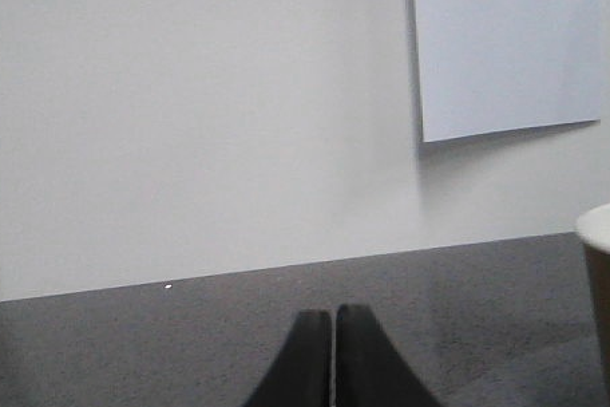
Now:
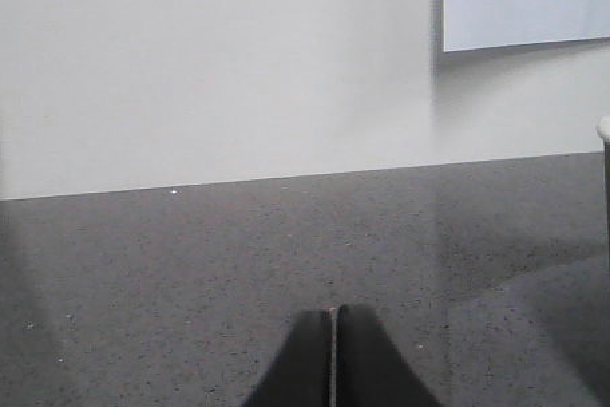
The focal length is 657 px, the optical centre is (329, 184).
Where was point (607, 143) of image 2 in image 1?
[586, 244]
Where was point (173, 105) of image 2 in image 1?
[167, 200]
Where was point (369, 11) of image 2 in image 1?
[356, 104]
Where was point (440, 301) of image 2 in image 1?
[439, 395]
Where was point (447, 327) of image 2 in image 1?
out of view
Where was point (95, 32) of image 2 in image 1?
[91, 133]
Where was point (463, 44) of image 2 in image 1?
[443, 134]
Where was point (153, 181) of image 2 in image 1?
[147, 276]
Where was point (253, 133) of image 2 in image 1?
[246, 224]
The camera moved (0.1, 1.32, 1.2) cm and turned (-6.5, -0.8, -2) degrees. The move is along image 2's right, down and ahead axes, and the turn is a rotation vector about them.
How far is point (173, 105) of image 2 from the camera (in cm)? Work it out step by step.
Match in image 1: (167, 200)
Lens distortion: small
With the camera's turn undone = (167, 200) rotated by (6.5, 0.8, 2) degrees = (177, 120)
Shift in y = 120 - 105 = 15 px
Pixels from centre = 120 - 184 = -64 px
Depth = (focal length * move down - pixels from centre * move ahead) / shift = (657 * 1.32 - (-64) * 1.2) / 15 = (867.24 - (-76.8)) / 15 = 944.04 / 15 = 62.9 cm
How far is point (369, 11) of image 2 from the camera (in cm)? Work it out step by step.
Match in image 1: (356, 104)
Lens distortion: small
With the camera's turn undone = (356, 104) rotated by (6.5, 0.8, 2) degrees = (370, 28)
Shift in y = 28 - 11 = 17 px
Pixels from centre = 28 - 184 = -156 px
Depth = (focal length * move down - pixels from centre * move ahead) / shift = (657 * 1.32 - (-156) * 1.2) / 17 = (867.24 - (-187.2)) / 17 = 1054.44 / 17 = 62.0 cm
